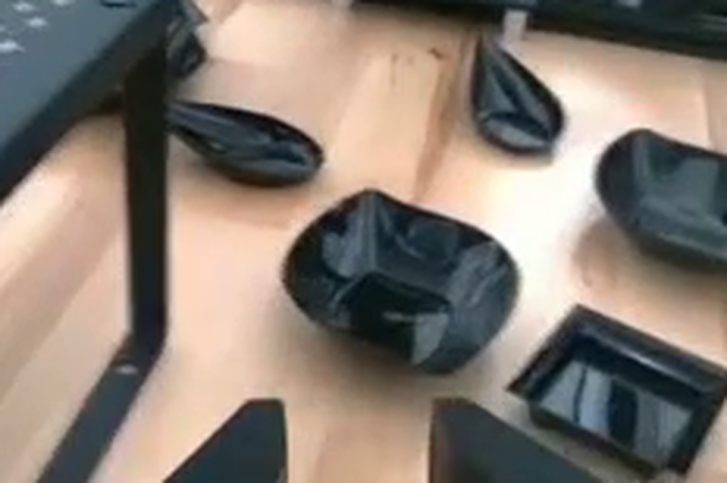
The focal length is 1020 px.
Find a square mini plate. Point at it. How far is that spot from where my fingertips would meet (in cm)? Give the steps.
Where the fingertips would meet: pixel (365, 453), depth ≈ 11.0 cm
Square mini plate: pixel (622, 390), depth ≈ 34.6 cm
Ahead = object depth - fingertip depth = 34.6 - 11.0 = 23.6 cm
Right of the fingertips ≈ 11.0 cm
Down from the fingertips ≈ 2.0 cm
Straight-line distance = sqrt(ahead^2 + right^2 + down^2) = sqrt(23.6^2 + 11.0^2 + 2.0^2) = 26.1 cm
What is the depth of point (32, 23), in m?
0.262
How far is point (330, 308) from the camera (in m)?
0.355
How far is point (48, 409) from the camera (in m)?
0.341
